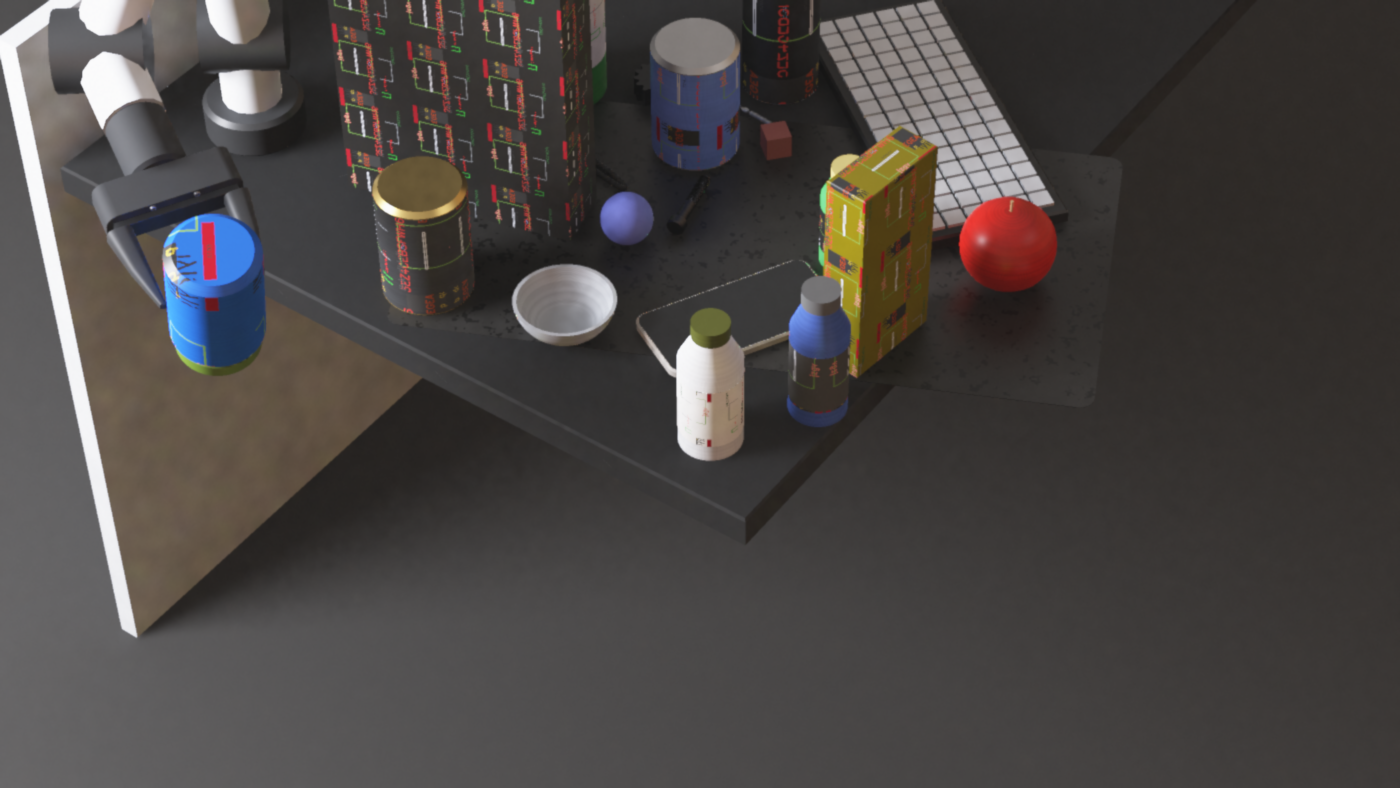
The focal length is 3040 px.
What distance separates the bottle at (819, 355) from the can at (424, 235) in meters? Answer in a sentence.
The bottle at (819, 355) and the can at (424, 235) sit about 0.33 m from each other.

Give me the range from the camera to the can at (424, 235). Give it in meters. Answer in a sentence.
From the lens, the can at (424, 235) is about 2.35 m away.

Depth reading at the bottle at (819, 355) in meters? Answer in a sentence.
The distance from the camera to the bottle at (819, 355) is 2.28 m.

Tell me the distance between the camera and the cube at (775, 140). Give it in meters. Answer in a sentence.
From the lens, the cube at (775, 140) is about 2.54 m away.

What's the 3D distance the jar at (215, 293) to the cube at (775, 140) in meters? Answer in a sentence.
The vector from the jar at (215, 293) to the cube at (775, 140) has a length of 0.58 m.

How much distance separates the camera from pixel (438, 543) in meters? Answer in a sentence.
The distance between the lens and pixel (438, 543) is 3.07 m.

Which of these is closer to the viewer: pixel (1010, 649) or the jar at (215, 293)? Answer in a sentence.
Of the two, pixel (1010, 649) and the jar at (215, 293), the one nearest the camera is the jar at (215, 293).

